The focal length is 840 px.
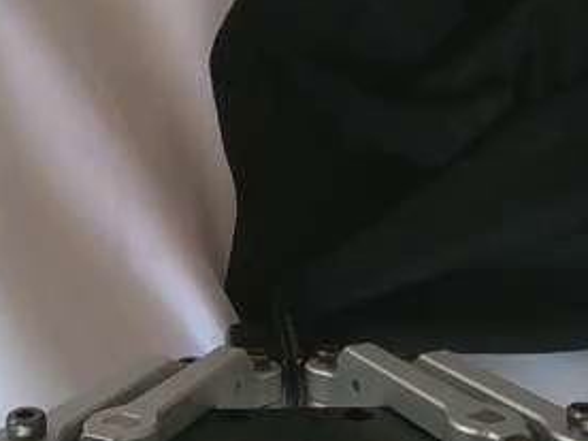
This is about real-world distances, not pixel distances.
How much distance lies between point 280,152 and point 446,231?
5.0 cm

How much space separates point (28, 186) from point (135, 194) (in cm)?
2.5

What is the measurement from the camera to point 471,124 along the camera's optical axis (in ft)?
0.834

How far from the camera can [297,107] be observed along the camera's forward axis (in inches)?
9.66

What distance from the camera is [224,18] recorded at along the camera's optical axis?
248 millimetres

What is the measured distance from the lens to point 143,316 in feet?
0.578

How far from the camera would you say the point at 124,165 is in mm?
196

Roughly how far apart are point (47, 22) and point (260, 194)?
0.235 ft

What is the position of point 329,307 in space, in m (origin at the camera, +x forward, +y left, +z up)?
(0.213, -0.008, -0.021)

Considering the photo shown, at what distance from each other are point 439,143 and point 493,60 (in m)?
0.040

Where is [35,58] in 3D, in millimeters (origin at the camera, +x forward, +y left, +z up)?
(200, 64, 40)

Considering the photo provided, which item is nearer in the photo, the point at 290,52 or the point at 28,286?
the point at 28,286

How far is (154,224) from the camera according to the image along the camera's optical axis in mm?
190

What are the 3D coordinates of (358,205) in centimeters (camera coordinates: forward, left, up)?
(23.3, -1.8, 0.4)

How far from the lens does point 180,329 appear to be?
0.182 m

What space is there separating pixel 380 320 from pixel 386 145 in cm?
5.5

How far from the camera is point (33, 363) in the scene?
159mm

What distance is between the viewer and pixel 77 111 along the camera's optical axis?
19.8 centimetres

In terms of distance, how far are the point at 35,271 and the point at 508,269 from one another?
0.128 metres
